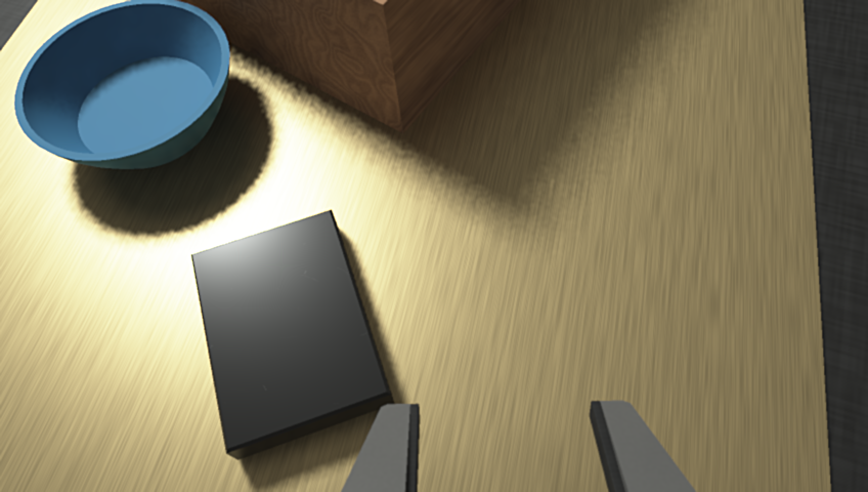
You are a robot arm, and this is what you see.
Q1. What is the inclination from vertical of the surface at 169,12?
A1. around 20°

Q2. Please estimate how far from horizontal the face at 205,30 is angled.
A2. around 68°

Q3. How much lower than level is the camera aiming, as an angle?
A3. around 61°

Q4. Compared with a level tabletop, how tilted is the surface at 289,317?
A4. around 0°

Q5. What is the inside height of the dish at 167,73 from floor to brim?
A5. around 1.6 cm

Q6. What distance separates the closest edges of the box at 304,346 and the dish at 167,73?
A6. around 3.4 cm

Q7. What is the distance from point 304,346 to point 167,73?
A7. around 11.9 cm

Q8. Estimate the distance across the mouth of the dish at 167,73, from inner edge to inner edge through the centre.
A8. around 6.3 cm

